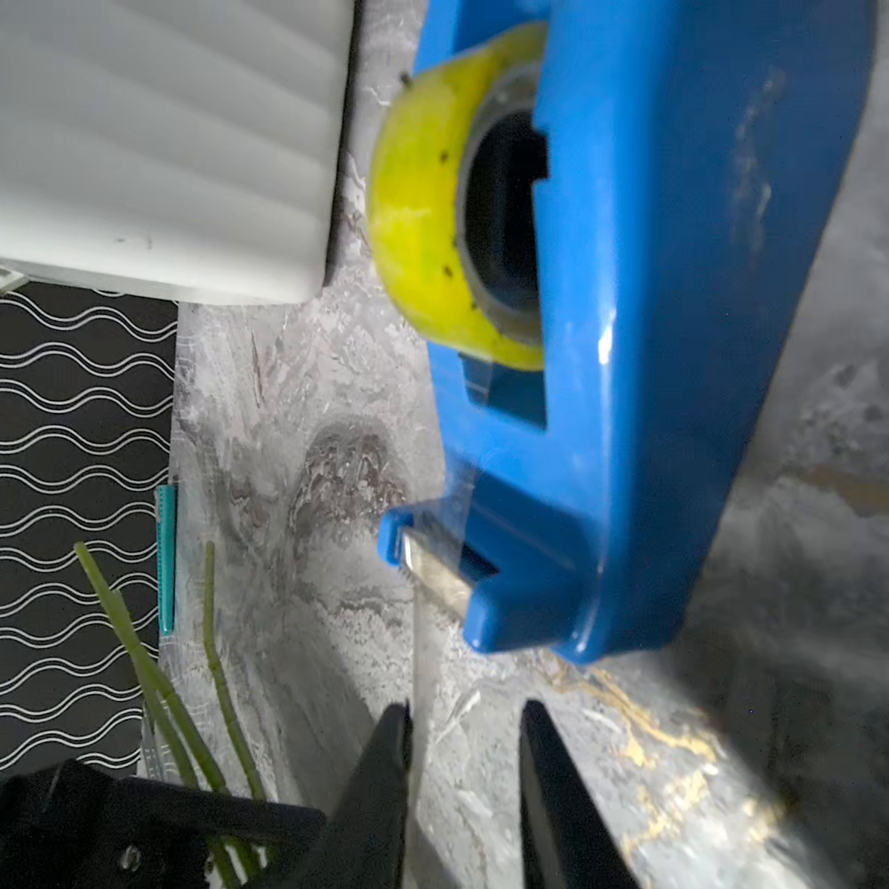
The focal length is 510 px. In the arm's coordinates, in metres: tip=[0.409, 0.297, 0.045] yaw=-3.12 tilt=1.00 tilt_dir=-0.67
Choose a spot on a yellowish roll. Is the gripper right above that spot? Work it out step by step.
Yellowish roll: at (415, 168)
Going straight down, the gripper lands at: (583, 692)
Gap right in the image ~ 0.025 m (as if seen from straight overhead; perspective puts the point's pixel left of the landing spot)
Gap up in the image ~ 0.080 m
Image right, in the arm's axes = (cos(yaw), sin(yaw)) = (cos(-3.12), sin(-3.12)) = (-1.000, -0.022)
Image up, in the arm's axes = (-sin(yaw), cos(yaw)) = (0.022, -1.000)
Move = gap right * image right + gap up * image up = 0.025 * (-1.000, -0.022) + 0.080 * (0.022, -1.000) = (-0.023, -0.081) m
New position = tip + move = (0.409, 0.297) + (-0.023, -0.081) = (0.386, 0.216) m
Length of the move = sqrt((-0.023)**2 + (-0.081)**2) = 0.084 m
Lined up (within 0.02 m)? 0.084 >= 0.02, so no
